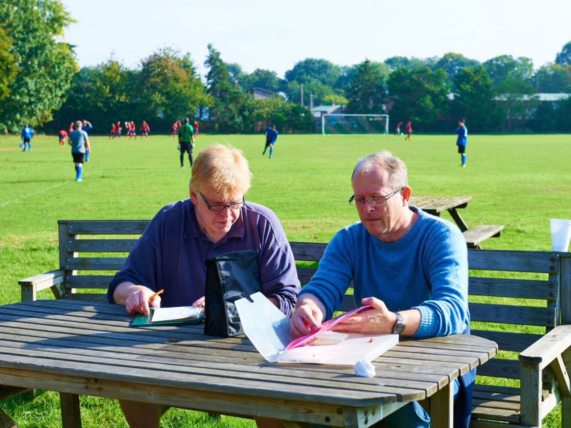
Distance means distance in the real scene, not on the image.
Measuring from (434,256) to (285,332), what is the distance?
2.38 feet

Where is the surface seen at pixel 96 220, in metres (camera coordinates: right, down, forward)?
(-1.26, 0.04, 4.84)

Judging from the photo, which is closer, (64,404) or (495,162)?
(64,404)

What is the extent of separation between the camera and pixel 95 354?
2.63 m

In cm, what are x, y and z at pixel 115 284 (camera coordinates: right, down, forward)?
(-85, 35, 362)

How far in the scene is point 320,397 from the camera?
2090 mm

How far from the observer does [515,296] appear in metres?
3.76

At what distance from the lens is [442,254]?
3.02 metres

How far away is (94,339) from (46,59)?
225 feet

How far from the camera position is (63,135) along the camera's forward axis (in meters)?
48.0

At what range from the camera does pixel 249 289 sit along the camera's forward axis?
9.88ft

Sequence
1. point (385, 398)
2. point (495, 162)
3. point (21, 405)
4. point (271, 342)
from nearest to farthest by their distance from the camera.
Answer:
1. point (385, 398)
2. point (271, 342)
3. point (21, 405)
4. point (495, 162)

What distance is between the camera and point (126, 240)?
16.2 ft

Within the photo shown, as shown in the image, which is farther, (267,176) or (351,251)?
(267,176)

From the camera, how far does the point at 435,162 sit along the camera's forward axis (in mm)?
29505

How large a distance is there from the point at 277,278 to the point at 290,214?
9992 mm

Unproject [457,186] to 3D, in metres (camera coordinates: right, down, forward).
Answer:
(4.48, -0.72, 18.86)

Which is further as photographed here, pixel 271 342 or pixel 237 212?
pixel 237 212

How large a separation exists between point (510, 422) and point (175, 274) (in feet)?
5.60

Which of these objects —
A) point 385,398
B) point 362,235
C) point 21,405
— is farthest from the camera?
point 21,405

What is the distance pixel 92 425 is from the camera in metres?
4.25

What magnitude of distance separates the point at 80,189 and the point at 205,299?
16.3 m

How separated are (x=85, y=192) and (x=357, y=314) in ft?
51.2
